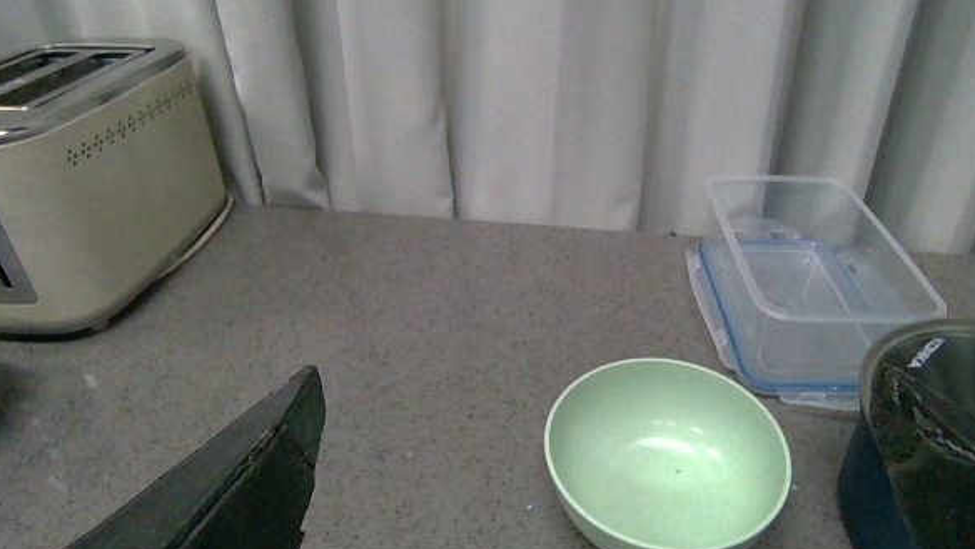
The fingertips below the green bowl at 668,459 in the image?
no

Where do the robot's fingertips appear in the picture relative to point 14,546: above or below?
above

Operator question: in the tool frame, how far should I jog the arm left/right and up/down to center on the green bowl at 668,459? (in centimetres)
right 8 centimetres, down 26 centimetres

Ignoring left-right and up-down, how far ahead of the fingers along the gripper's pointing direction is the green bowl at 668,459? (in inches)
9 inches

